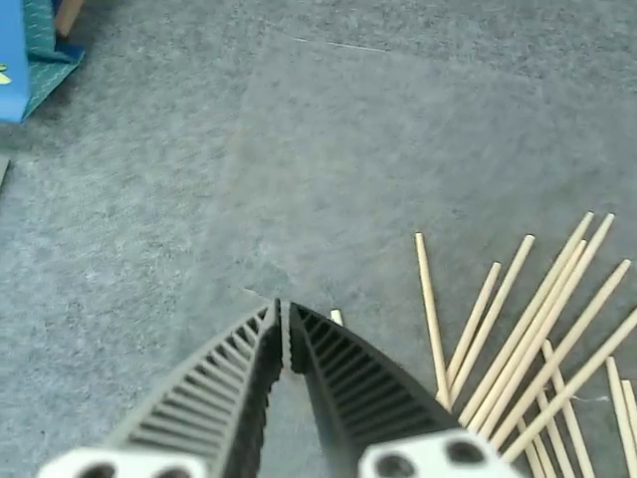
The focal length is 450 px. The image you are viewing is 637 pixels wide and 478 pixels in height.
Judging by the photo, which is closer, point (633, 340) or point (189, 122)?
point (633, 340)

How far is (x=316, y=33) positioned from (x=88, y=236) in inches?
9.25

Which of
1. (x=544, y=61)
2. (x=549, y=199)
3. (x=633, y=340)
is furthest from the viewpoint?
(x=544, y=61)

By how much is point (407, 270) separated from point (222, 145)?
165 mm

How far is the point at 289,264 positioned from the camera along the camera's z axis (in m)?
0.310

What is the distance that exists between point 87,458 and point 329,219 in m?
0.254

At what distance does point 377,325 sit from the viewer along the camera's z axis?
29.5cm

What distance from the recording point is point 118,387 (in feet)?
0.960

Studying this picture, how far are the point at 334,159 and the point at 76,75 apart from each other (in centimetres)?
22.3

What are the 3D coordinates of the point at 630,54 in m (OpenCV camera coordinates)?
(0.240, -0.142, 0.342)

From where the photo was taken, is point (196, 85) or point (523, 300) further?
point (196, 85)

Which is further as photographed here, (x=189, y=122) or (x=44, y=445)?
(x=189, y=122)

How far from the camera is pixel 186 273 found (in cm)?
31.2

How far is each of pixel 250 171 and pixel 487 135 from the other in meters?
0.175

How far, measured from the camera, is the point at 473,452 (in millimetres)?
76

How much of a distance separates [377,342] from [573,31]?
11.28 inches

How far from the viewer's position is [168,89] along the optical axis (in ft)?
1.167

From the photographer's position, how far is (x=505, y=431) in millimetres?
266

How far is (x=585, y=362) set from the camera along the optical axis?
11.09 inches

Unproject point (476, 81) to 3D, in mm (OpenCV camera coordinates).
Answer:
(121, -121, 343)

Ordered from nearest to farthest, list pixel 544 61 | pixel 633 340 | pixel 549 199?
pixel 633 340 → pixel 549 199 → pixel 544 61

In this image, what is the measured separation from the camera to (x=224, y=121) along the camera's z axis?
1.131 feet

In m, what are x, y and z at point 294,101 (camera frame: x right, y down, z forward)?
(-0.017, -0.107, 0.347)
